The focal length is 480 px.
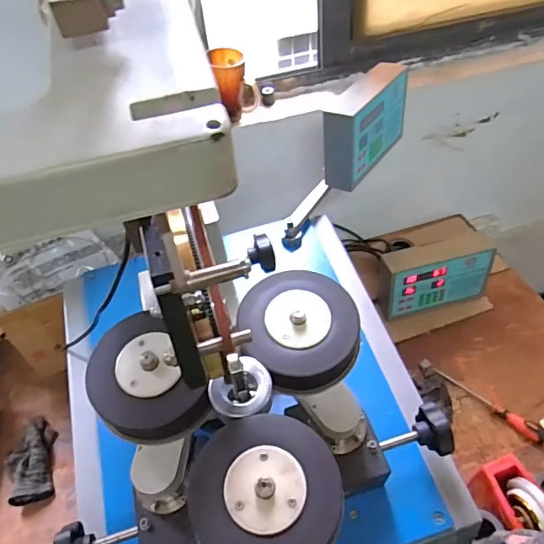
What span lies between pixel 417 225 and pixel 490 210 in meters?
0.246

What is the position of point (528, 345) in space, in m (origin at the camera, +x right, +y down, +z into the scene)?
(0.518, 0.149, 0.969)

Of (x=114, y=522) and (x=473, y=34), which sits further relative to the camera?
(x=473, y=34)

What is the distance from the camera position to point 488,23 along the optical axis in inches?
40.40

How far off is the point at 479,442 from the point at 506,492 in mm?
136

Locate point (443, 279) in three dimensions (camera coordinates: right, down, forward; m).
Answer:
(0.353, 0.015, 0.989)

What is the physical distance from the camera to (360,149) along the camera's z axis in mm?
842

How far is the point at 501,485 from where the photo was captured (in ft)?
2.389

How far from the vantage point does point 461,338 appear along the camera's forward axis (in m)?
1.008

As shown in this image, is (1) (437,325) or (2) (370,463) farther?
(1) (437,325)

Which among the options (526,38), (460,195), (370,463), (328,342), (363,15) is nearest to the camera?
(328,342)

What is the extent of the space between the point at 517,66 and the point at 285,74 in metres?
0.519

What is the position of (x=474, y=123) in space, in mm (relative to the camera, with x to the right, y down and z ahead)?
(458, -336, 1085)

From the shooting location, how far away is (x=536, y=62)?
41.37 inches

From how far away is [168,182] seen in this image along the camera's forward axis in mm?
186

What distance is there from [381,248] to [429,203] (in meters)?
0.168

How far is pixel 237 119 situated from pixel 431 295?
1.767 ft

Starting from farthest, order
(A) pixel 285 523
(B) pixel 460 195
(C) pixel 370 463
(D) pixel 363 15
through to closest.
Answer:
1. (B) pixel 460 195
2. (D) pixel 363 15
3. (C) pixel 370 463
4. (A) pixel 285 523

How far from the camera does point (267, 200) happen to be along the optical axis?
1.080 m

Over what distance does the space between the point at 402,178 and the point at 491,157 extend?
24.5 centimetres

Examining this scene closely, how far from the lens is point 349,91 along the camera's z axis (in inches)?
33.82

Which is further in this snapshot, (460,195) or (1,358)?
(460,195)

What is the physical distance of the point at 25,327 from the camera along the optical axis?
901 mm
